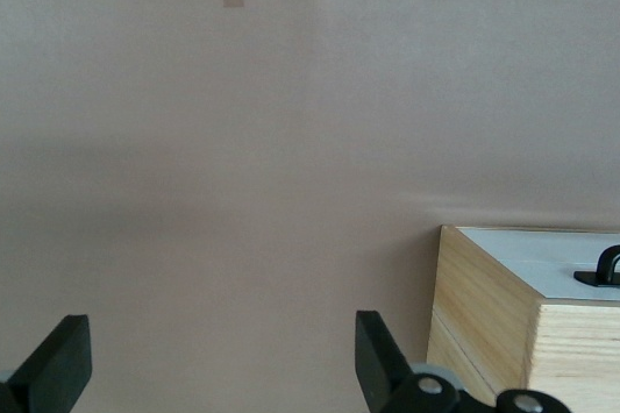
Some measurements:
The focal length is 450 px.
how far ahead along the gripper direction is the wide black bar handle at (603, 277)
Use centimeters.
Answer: 23.2 cm from the fingertips.
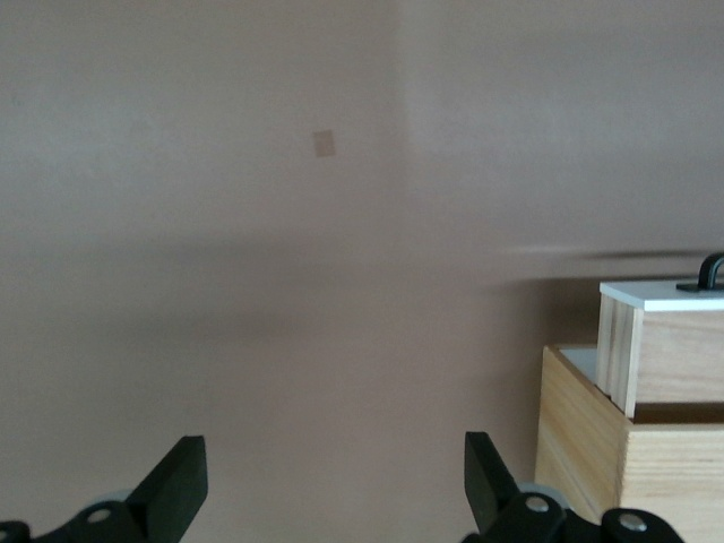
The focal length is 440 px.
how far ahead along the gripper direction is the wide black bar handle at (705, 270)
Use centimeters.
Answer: 23.2 cm from the fingertips.
